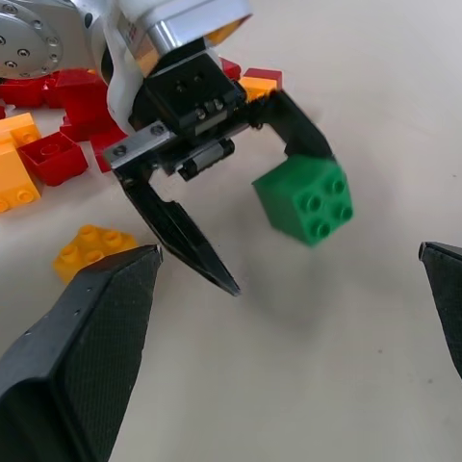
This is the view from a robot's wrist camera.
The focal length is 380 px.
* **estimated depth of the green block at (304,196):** 17.8 cm
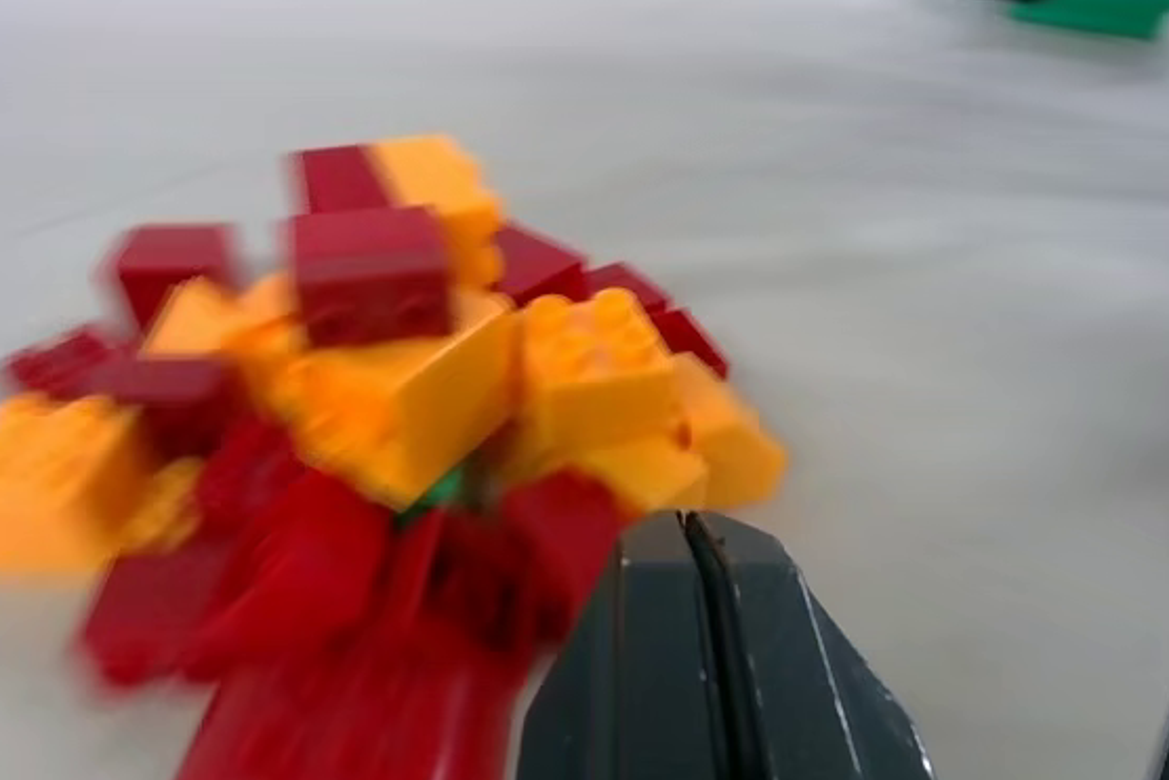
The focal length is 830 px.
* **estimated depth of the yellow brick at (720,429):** 20.0 cm
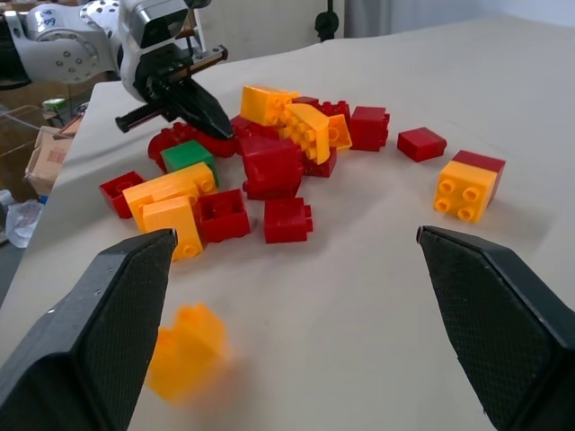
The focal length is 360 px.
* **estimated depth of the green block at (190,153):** 28.3 cm
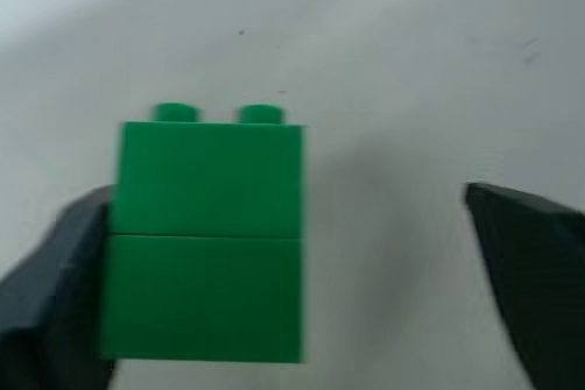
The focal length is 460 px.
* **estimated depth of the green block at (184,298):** 7.1 cm
